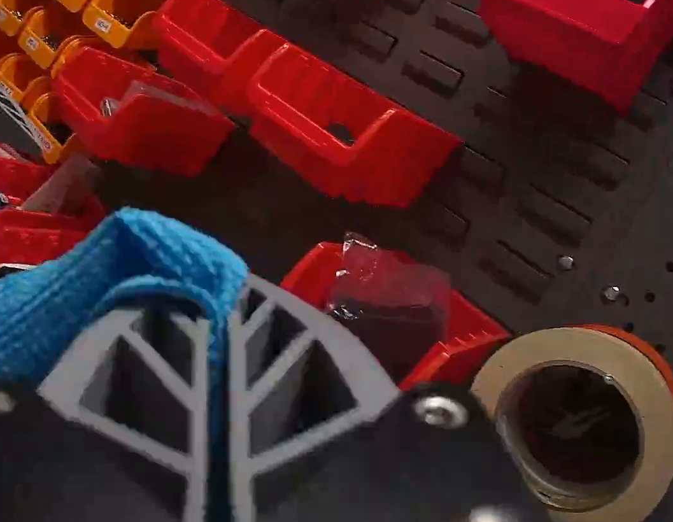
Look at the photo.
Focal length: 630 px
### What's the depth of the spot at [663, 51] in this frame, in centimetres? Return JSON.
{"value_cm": 45.6}

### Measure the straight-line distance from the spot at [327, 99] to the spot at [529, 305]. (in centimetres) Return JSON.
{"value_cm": 21.8}

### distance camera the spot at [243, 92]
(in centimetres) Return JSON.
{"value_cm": 45.9}

